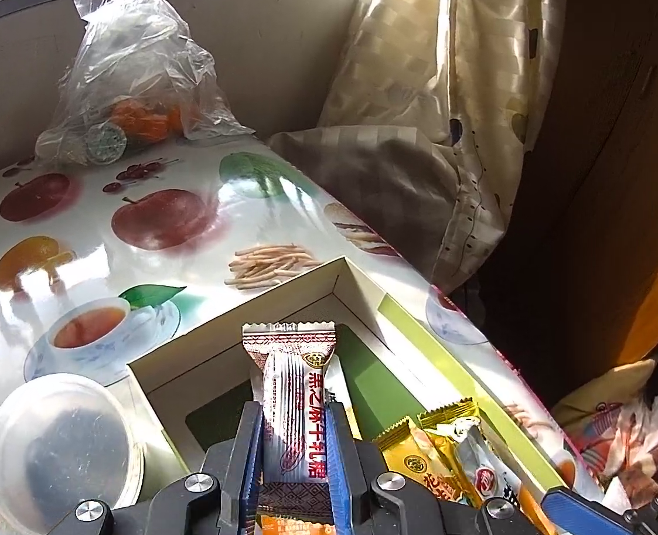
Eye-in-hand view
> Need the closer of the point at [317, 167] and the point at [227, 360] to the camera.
The point at [227, 360] is nearer.
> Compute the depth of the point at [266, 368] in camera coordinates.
That's 117 millimetres.
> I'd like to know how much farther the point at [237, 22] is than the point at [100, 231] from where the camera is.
It's 190 millimetres farther away.
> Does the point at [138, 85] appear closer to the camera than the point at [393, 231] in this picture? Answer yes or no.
yes
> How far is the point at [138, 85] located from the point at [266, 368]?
315 millimetres or so.
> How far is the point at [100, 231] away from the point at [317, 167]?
375 millimetres
